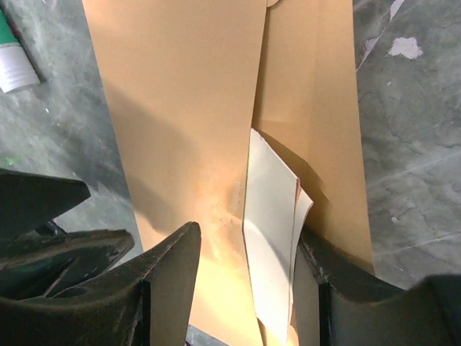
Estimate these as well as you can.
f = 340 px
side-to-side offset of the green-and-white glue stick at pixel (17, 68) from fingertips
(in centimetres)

12.8 cm to the left to line up with the green-and-white glue stick at pixel (17, 68).

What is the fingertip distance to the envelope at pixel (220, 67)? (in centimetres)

The fingertips are 6.8 cm from the envelope at pixel (220, 67).

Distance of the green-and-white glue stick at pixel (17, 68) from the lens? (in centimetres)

18.6 cm from the camera.

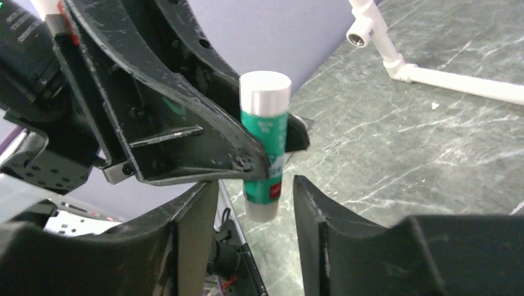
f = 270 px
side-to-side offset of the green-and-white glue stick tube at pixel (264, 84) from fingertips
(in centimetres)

0.5 cm to the right to line up with the green-and-white glue stick tube at pixel (264, 84).

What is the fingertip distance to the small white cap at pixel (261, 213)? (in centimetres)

The fingertips are 2.6 cm from the small white cap at pixel (261, 213).

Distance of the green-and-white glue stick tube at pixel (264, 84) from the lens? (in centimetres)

10.1 cm from the camera.

